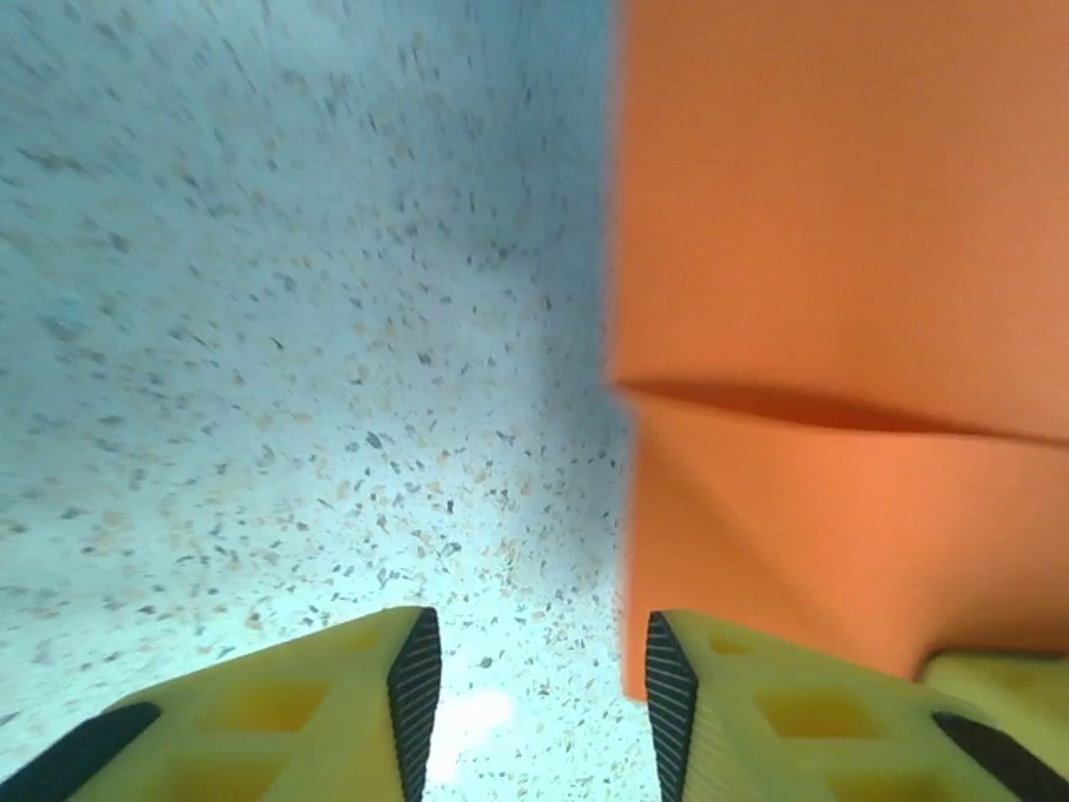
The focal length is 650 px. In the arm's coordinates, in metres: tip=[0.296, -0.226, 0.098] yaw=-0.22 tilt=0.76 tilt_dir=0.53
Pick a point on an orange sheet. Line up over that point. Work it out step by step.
Orange sheet: at (841, 355)
Where the gripper would land: (344, 536)
Gap right in the image ≈ 0.062 m
Gap up in the image ≈ 0.044 m
Image right, in the arm's axes = (cos(yaw), sin(yaw)) = (cos(-0.22), sin(-0.22)) = (0.976, -0.218)
Image up, in the arm's axes = (-sin(yaw), cos(yaw)) = (0.218, 0.976)
Move = gap right · image right + gap up · image up = 0.062 · (0.976, -0.218) + 0.044 · (0.218, 0.976) = (0.070, 0.029) m
Target = tip + move = (0.296, -0.226) + (0.070, 0.029) = (0.366, -0.197) m
Length of the move = √(0.070² + 0.029²) = 0.076 m
Already lined up (within 0.02 m)? 0.076 ≥ 0.02, so no
